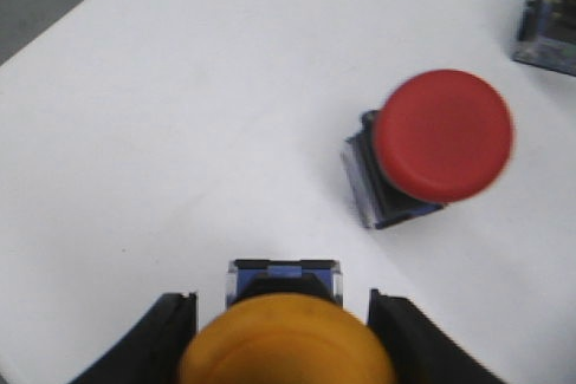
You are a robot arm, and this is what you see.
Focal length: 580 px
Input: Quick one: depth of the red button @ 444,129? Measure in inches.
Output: 6.2
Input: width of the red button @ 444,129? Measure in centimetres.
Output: 3.8
